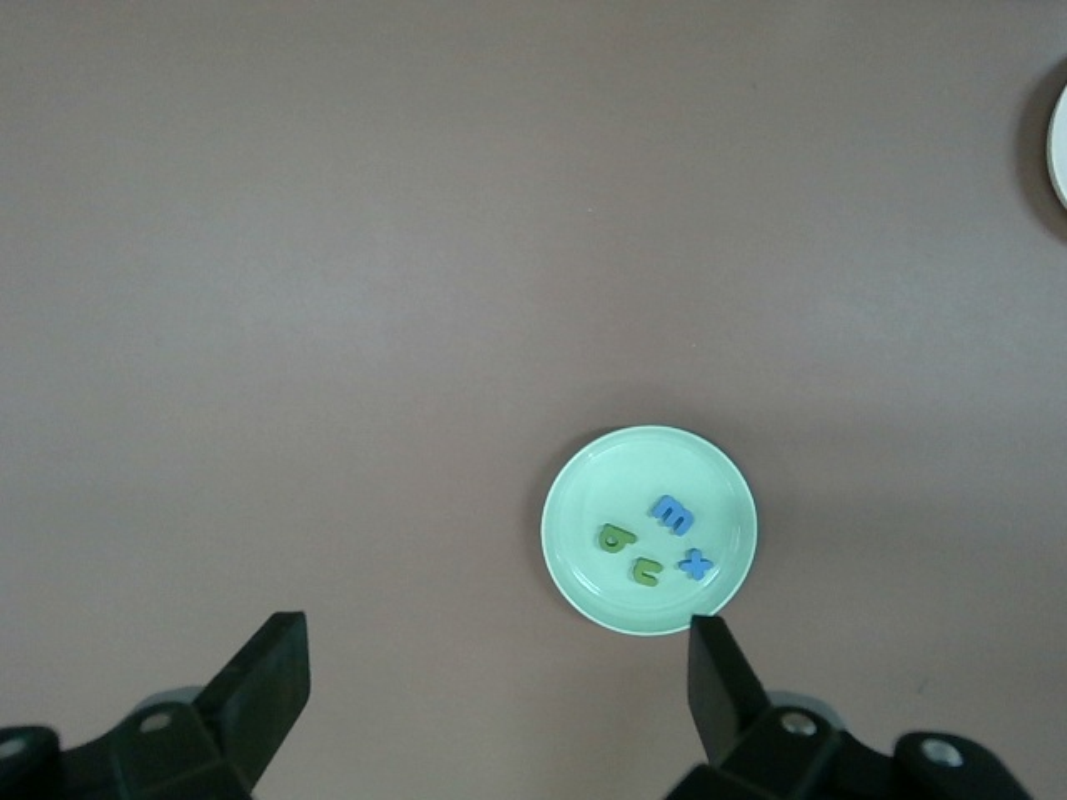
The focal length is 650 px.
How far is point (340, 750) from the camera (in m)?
0.65
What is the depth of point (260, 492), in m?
0.63
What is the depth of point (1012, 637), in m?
0.63
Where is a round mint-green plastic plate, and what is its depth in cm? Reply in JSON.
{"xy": [621, 475], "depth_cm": 61.8}
